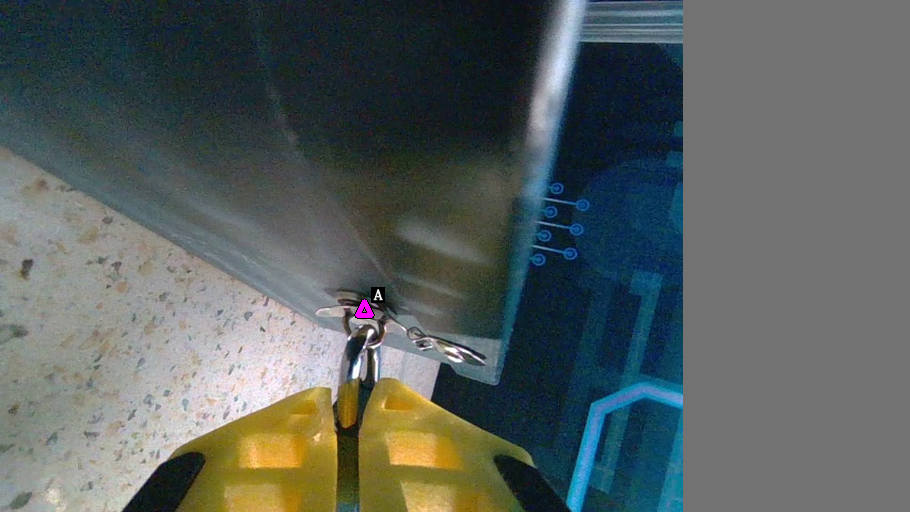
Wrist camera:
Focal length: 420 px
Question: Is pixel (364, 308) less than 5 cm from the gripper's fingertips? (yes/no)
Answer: yes

